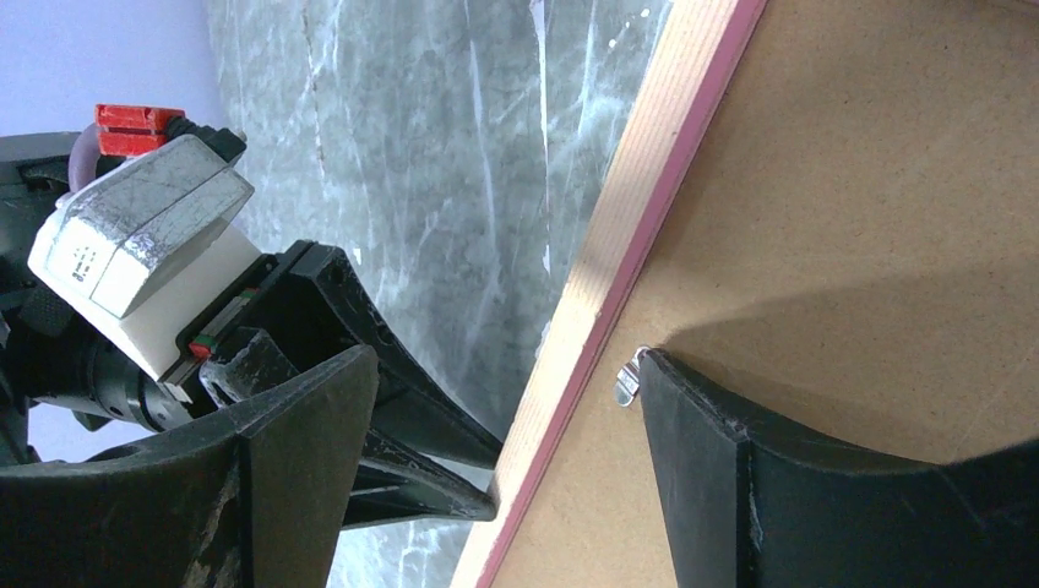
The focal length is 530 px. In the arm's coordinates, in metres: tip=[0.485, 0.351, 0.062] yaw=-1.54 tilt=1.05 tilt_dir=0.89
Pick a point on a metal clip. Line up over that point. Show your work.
Metal clip: pixel (625, 388)
Where the gripper would land: (574, 339)
Error right in the picture ≈ 0.014 m
Error up in the picture ≈ -0.014 m
Picture right, in the arm's axes = (cos(yaw), sin(yaw)) = (cos(-1.54), sin(-1.54)) = (0.031, -1.000)
Picture up, in the arm's axes = (-sin(yaw), cos(yaw)) = (1.000, 0.031)
Move = error right · picture right + error up · picture up = 0.014 · (0.031, -1.000) + (-0.014) · (1.000, 0.031) = (-0.014, -0.014) m
Goal = tip + move = (0.485, 0.351) + (-0.014, -0.014) = (0.471, 0.337) m
Length of the move = √((-0.014)² + (-0.014)²) = 0.01980 m
Already lined up (within 0.02 m)? 0.01980 < 0.02, so yes
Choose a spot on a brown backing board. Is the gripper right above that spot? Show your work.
Brown backing board: pixel (838, 284)
Where the gripper would land: (574, 339)
Error right in the picture ≈ 0.067 m
Error up in the picture ≈ 0.029 m
Picture right, in the arm's axes = (cos(yaw), sin(yaw)) = (cos(-1.54), sin(-1.54)) = (0.031, -1.000)
Picture up, in the arm's axes = (-sin(yaw), cos(yaw)) = (1.000, 0.031)
Move = error right · picture right + error up · picture up = 0.067 · (0.031, -1.000) + 0.029 · (1.000, 0.031) = (0.031, -0.066) m
Goal = tip + move = (0.485, 0.351) + (0.031, -0.066) = (0.516, 0.285) m
Length of the move = √(0.031² + (-0.066)²) = 0.073 m
Lined up (within 0.02 m)? 0.073 ≥ 0.02, so no
